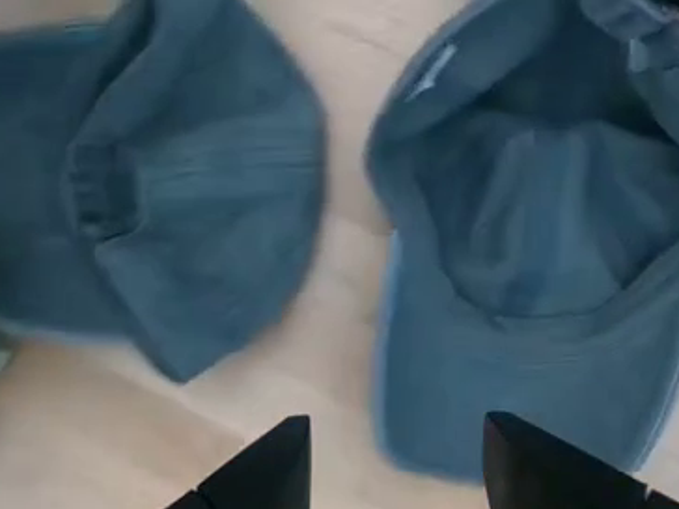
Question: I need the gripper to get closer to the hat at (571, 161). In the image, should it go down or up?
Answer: Up

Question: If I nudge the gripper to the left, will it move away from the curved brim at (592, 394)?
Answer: Yes

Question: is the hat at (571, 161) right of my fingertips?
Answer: Yes

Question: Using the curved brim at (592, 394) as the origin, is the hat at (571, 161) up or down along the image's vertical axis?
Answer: Up

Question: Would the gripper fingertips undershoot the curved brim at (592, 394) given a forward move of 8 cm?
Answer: Yes

